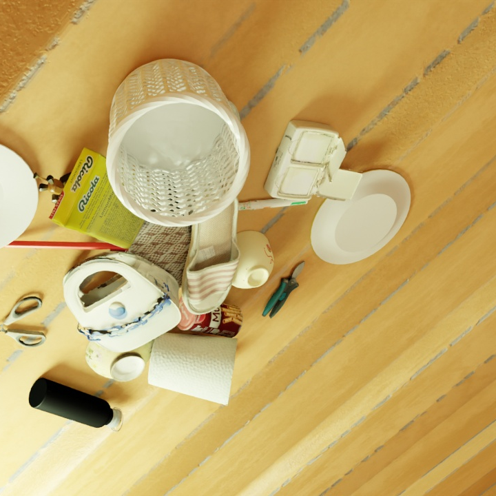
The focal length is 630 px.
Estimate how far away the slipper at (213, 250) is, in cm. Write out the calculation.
Edges: (232, 201), (212, 311)
True span across the view ≈ 19.8 cm
Apparent span = √((232 - 212)² + (311 - 201)²) = 112 px
Depth = focal length · true span / apparent span = 630 · 19.8 / 112 = 111.4 cm
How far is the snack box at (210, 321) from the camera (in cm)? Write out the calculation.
Edges: (181, 315), (242, 322)
True span across the view ≈ 12.3 cm
Apparent span = √((242 - 181)² + (322 - 315)²) = 61 px
Depth = focal length · true span / apparent span = 630 · 12.3 / 61 = 127.0 cm
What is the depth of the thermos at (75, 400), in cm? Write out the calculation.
Edges: (30, 389), (121, 423)
True span across the view ≈ 20.2 cm
Apparent span = √((121 - 30)² + (423 - 389)²) = 97 px
Depth = focal length · true span / apparent span = 630 · 20.2 / 97 = 131.2 cm
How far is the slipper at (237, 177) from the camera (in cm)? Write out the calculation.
Edges: (231, 102), (197, 224)
True span across the view ≈ 21.6 cm
Apparent span = √((231 - 197)² + (224 - 102)²) = 127 px
Depth = focal length · true span / apparent span = 630 · 21.6 / 127 = 107.1 cm
